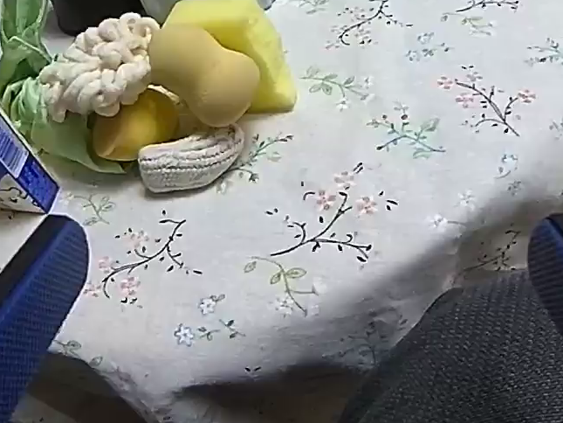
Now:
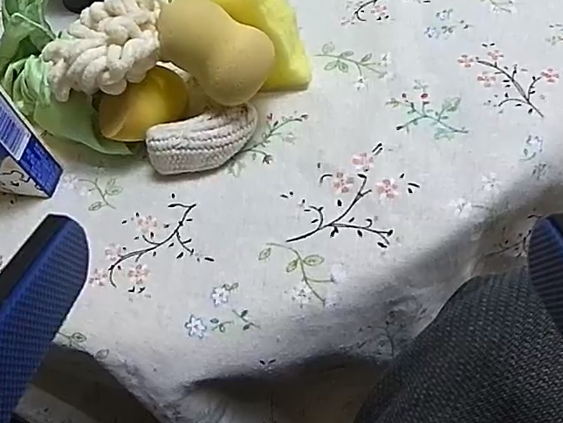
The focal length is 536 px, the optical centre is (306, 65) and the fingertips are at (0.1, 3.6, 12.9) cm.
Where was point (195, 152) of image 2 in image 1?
[185, 171]
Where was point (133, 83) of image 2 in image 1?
[125, 105]
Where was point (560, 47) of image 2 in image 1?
[537, 68]
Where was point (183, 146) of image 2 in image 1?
[173, 165]
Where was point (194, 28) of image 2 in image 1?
[183, 53]
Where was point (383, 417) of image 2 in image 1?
[362, 420]
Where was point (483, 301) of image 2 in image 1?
[455, 311]
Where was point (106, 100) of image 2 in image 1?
[100, 122]
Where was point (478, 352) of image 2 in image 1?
[449, 358]
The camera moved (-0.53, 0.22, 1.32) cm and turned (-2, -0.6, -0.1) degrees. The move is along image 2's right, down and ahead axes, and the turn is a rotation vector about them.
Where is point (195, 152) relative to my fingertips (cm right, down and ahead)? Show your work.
In image 1: (185, 171)
Lens distortion: small
Corrected for the turn = (185, 171) rotated by (2, 0.6, 0.1) degrees = (191, 151)
Parallax in x = 191 - 195 = -4 px, too small to triangulate
Estimated depth ≈ 24.9 cm
Right of the camera ≈ -5.3 cm
Down from the camera ≈ 4.1 cm
From the fingertips = (right, down, depth) - fingertips = (-5.3, 4.1, 24.9) - (0.1, 3.6, 12.9) = (-5.4, 0.5, 12.0) cm
Between the fingers? no
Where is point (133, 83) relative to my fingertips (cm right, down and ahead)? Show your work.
In image 1: (125, 105)
Lens distortion: small
Corrected for the turn = (125, 105) rotated by (2, 0.6, 0.1) degrees = (132, 86)
Parallax in y = 86 - 83 = 3 px, too small to triangulate
Estimated depth ≈ 25.3 cm
Right of the camera ≈ -8.5 cm
Down from the camera ≈ 0.9 cm
From the fingertips = (right, down, depth) - fingertips = (-8.5, 0.9, 25.3) - (0.1, 3.6, 12.9) = (-8.6, -2.7, 12.4) cm
Between the fingers? no
